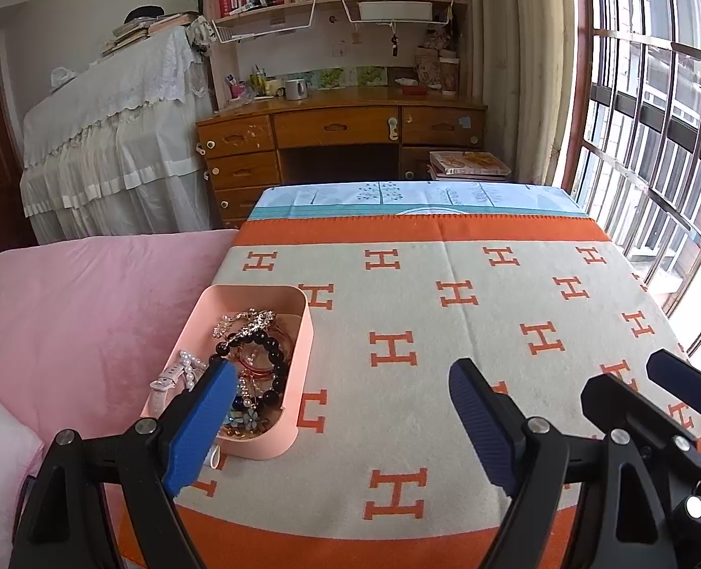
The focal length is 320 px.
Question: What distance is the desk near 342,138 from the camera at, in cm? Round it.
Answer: Estimated at 118 cm.

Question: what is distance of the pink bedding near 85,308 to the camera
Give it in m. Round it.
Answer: About 0.60 m.

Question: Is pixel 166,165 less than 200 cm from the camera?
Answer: Yes

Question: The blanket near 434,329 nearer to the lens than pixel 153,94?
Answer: Yes

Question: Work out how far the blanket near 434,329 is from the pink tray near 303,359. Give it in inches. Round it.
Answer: roughly 6 in

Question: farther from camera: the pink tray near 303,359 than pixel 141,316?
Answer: No

